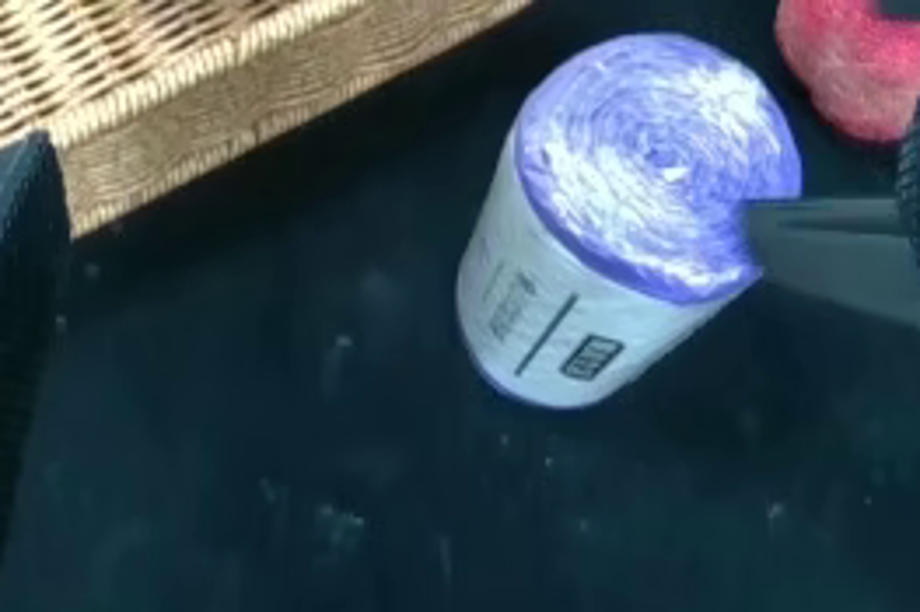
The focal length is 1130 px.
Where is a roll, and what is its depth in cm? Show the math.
Position in the image: (648, 141)
Edges: (497, 163), (739, 289)
Size in pixels = √((739 − 497)² + (289 − 163)²) = 273 px
True size ≈ 5.9 cm
Distance from the camera = focal length × true size ÷ size in pixels = 1130 × 5.9 ÷ 273 = 24.4 cm
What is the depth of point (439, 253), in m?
0.356
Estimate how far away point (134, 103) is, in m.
0.293
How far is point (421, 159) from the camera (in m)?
0.368
